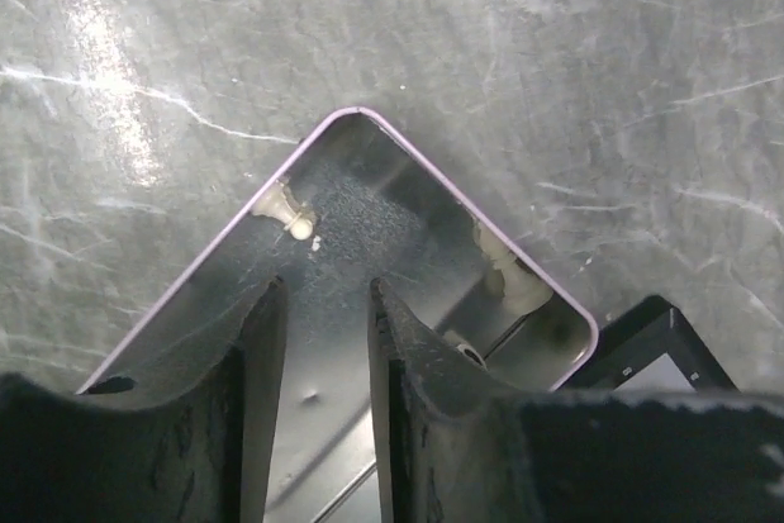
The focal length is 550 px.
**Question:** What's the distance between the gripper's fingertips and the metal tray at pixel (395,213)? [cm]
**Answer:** 7.4 centimetres

